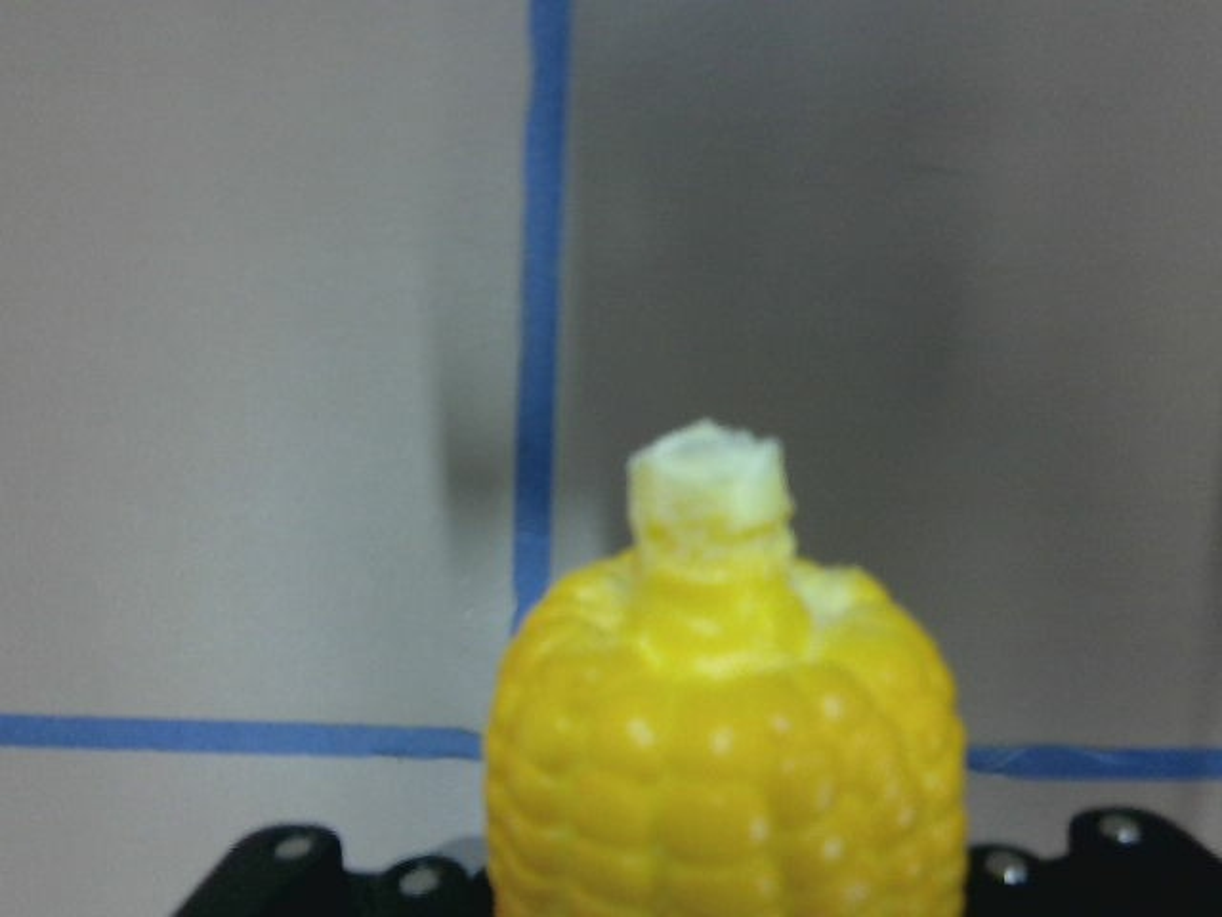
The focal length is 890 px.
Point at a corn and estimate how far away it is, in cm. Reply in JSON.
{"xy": [728, 734], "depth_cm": 10.0}
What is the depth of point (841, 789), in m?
0.10
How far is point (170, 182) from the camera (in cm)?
22.2
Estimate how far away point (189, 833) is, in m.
0.25
